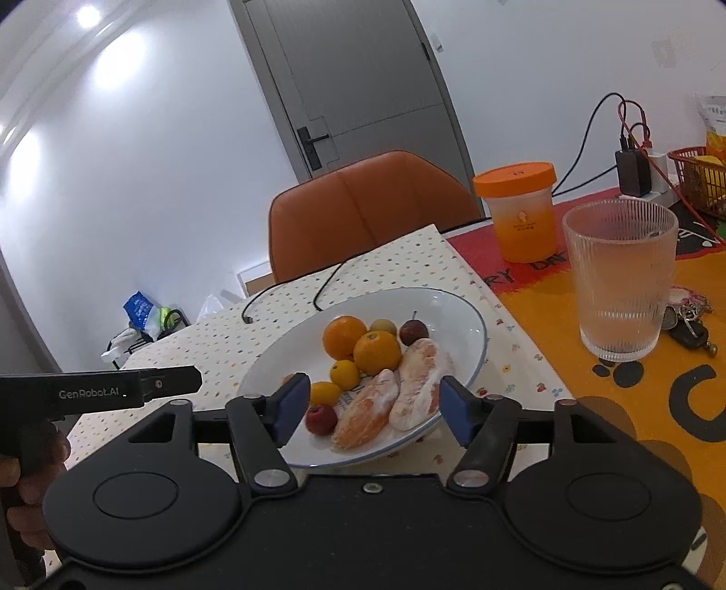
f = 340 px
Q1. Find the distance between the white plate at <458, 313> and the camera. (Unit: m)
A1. 0.272 metres

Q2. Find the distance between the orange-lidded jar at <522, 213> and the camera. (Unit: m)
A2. 0.346 metres

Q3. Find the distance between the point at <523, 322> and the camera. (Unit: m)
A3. 0.286 metres

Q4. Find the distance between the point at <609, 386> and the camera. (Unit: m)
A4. 0.185 metres

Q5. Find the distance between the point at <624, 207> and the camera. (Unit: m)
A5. 0.197 metres

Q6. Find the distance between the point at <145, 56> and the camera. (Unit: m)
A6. 1.226 metres

